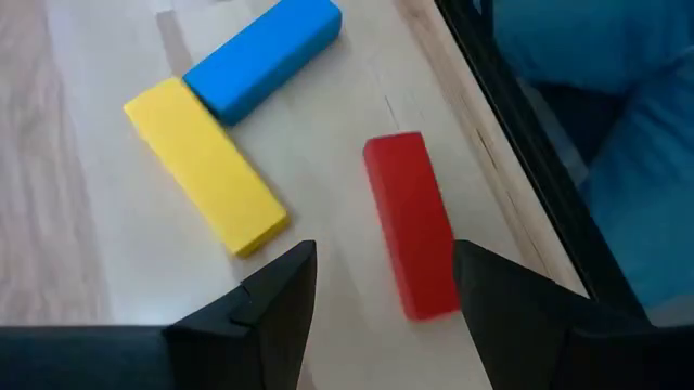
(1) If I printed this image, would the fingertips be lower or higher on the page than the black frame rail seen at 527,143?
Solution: In the image, the fingertips appear lower than the black frame rail seen at 527,143.
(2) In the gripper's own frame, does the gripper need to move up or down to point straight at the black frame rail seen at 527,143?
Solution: It's up.
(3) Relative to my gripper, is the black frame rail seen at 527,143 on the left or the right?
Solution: Right, that's it.
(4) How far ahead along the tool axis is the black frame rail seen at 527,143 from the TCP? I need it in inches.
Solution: Approx. 3.0 inches.
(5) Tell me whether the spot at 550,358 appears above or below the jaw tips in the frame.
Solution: In the frame, the spot at 550,358 is below the jaw tips.
